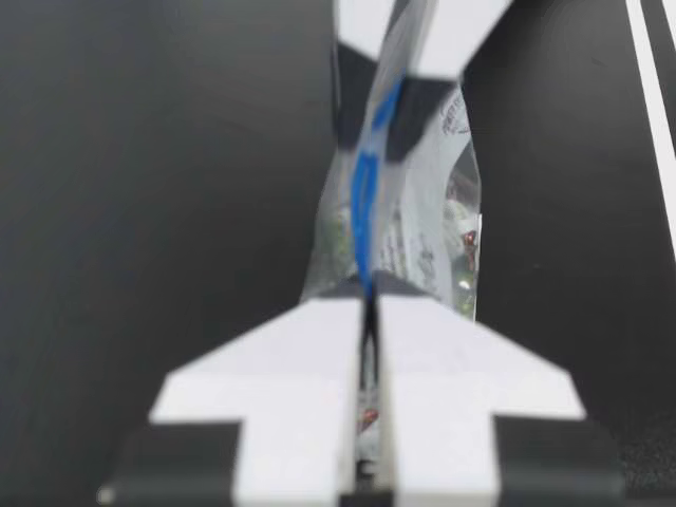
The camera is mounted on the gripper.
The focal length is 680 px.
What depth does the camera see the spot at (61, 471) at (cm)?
26.7 centimeters

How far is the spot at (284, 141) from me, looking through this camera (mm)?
378 millimeters

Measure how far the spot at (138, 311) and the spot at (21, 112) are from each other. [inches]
6.2 inches

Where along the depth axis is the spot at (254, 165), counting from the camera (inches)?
14.4 inches

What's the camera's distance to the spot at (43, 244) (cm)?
32.9 centimeters

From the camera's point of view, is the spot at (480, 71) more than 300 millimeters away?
yes

